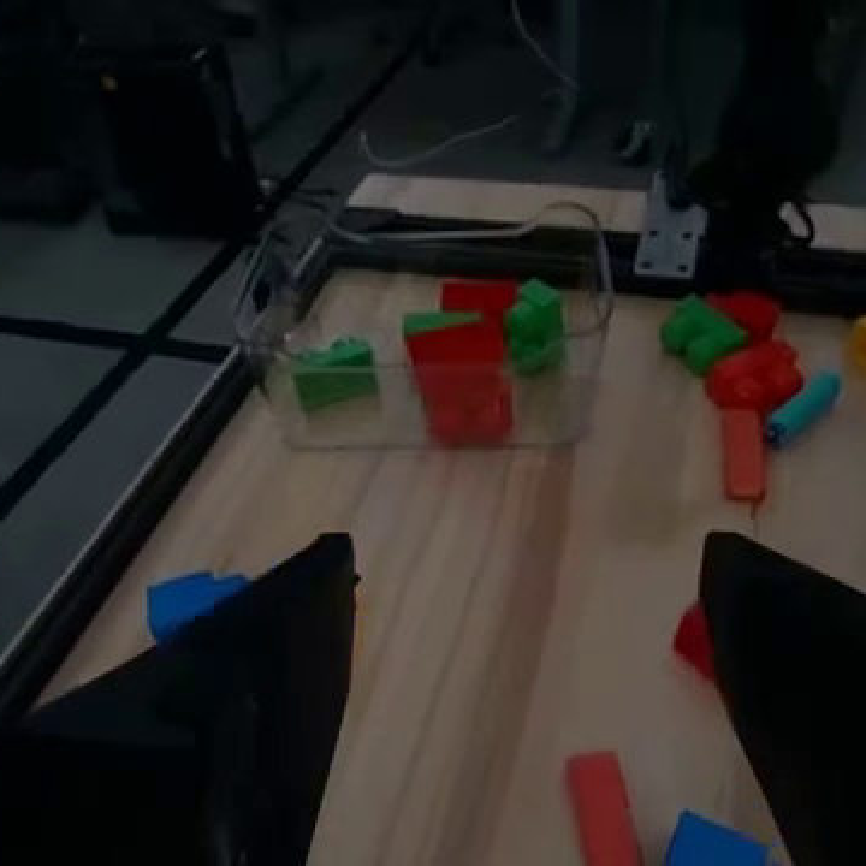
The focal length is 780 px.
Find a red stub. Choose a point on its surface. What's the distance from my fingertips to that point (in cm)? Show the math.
Where the fingertips would meet: at (541, 576), depth ≈ 11.0 cm
Red stub: at (756, 376), depth ≈ 56.2 cm
Forward = object depth − fingertip depth = 56.2 − 11.0 = 45.2 cm
Right of the fingertips ≈ 19.7 cm
Down from the fingertips ≈ -6.5 cm
Distance = √(forward² + right² + down²) = √(45.2² + 19.7² + (-6.5)²) = 49.7 cm
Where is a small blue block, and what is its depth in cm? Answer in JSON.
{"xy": [179, 600], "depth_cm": 45.0}
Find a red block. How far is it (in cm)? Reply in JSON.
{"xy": [595, 780], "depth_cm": 37.8}
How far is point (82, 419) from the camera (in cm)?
192.4
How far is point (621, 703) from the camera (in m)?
0.421
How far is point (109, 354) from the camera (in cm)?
210.7
